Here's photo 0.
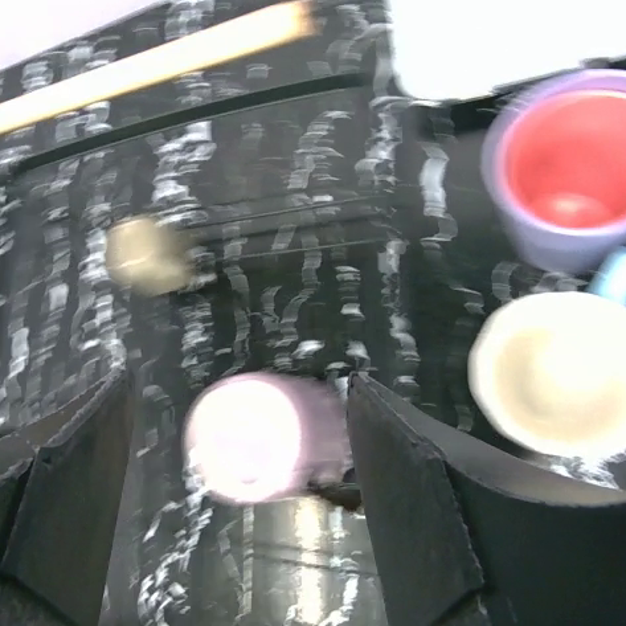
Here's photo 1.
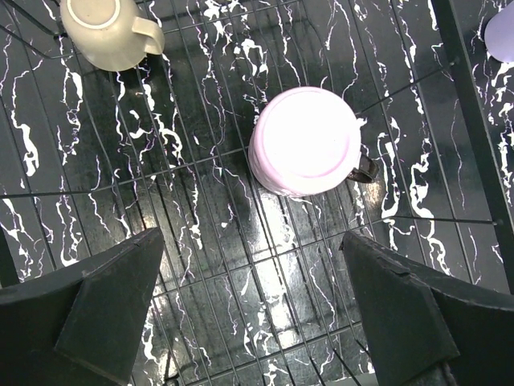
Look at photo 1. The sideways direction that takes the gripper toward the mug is left.
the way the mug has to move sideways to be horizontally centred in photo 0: left.
